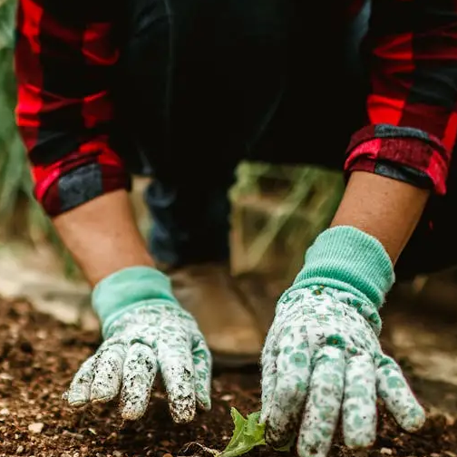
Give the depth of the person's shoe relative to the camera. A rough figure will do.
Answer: 1277 millimetres, roughly.
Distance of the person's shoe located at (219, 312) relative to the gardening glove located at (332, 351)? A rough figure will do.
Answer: Best guess: 355 millimetres.
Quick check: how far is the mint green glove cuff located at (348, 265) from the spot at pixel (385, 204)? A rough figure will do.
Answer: It comes to 68 millimetres.
